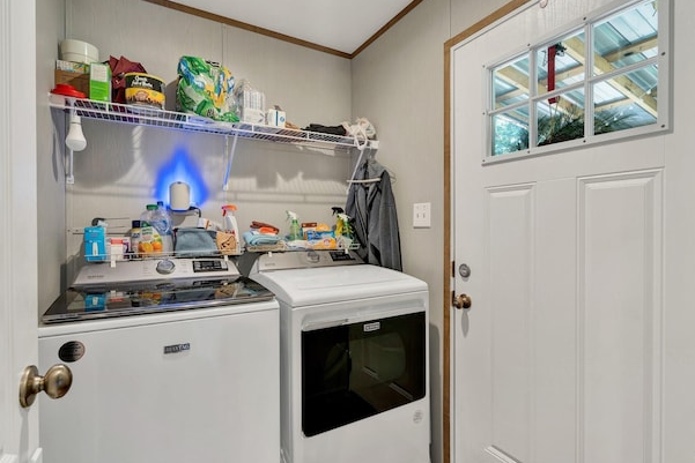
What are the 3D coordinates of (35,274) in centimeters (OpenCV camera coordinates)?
(-63, 9, 67)

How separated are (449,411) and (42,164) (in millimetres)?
2012

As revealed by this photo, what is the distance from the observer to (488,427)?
1478 millimetres

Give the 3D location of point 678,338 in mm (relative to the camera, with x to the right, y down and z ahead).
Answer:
(936, 305, 959)

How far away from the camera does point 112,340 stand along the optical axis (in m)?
1.09

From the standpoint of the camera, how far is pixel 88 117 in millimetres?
1630

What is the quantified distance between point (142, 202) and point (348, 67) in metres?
1.68

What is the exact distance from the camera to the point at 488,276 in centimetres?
149

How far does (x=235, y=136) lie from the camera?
1.88 metres

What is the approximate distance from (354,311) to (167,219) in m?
1.12

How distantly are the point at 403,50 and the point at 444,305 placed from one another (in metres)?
1.48

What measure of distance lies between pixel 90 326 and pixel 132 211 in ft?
2.83

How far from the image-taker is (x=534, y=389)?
131cm

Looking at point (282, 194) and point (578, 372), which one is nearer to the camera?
point (578, 372)

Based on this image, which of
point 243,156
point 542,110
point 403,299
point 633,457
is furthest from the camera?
point 243,156

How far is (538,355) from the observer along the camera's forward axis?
4.28 ft

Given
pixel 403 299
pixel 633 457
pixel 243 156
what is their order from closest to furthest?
pixel 633 457
pixel 403 299
pixel 243 156

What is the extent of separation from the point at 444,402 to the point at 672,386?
936 millimetres

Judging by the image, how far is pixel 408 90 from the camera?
6.36 feet

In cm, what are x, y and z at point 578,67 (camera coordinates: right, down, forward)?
(82, -59, 121)

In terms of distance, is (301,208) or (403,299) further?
(301,208)

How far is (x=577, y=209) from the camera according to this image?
118 centimetres

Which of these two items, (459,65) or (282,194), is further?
(282,194)
